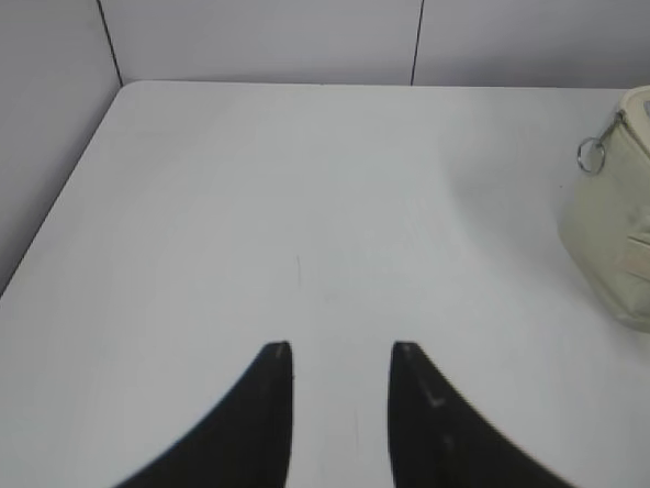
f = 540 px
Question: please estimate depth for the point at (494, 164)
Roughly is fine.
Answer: 537 mm

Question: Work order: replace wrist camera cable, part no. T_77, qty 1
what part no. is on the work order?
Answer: T_77

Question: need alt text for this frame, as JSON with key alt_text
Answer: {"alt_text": "Two dark gripper fingers over a mostly empty white surface, with a fabric-like item with a metal ring partly visible at the right edge"}

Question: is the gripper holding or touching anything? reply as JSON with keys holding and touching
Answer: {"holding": null, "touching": null}

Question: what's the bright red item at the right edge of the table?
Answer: it's pale green/beige, not red

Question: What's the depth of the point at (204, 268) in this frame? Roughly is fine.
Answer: 434 mm

